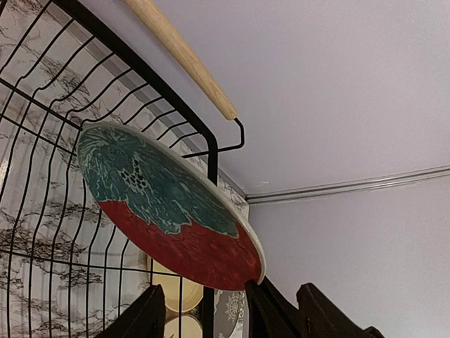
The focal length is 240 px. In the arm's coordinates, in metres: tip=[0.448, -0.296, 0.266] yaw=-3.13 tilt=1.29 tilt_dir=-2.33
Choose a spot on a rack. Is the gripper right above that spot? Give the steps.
Rack: pixel (67, 274)
Where the gripper would land: (24, 254)
Gap right in the image ≈ 0.063 m
Gap up in the image ≈ -0.019 m
Image right, in the arm's axes = (cos(yaw), sin(yaw)) = (cos(-3.13), sin(-3.13)) = (-1.000, -0.012)
Image up, in the arm's axes = (-sin(yaw), cos(yaw)) = (0.012, -1.000)
Move = gap right × image right + gap up × image up = 0.063 × (-1.000, -0.012) + (-0.019) × (0.012, -1.000) = (-0.063, 0.018) m
New position = tip + move = (0.448, -0.296) + (-0.063, 0.018) = (0.385, -0.278) m
Length of the move = √((-0.063)² + 0.018²) = 0.066 m
Lined up (within 0.02 m)? 0.066 ≥ 0.02, so no
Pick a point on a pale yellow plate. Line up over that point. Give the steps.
Pale yellow plate: pixel (193, 290)
Where the gripper would land: (24, 254)
Gap right in the image ≈ 0.339 m
Gap up in the image ≈ -0.057 m
Image right, in the arm's axes = (cos(yaw), sin(yaw)) = (cos(-3.13), sin(-3.13)) = (-1.000, -0.012)
Image up, in the arm's axes = (-sin(yaw), cos(yaw)) = (0.012, -1.000)
Move = gap right × image right + gap up × image up = 0.339 × (-1.000, -0.012) + (-0.057) × (0.012, -1.000) = (-0.340, 0.053) m
New position = tip + move = (0.448, -0.296) + (-0.340, 0.053) = (0.108, -0.243) m
Length of the move = √((-0.340)² + 0.053²) = 0.344 m
Lined up before moving (within 0.02 m)? 0.344 ≥ 0.02, so no
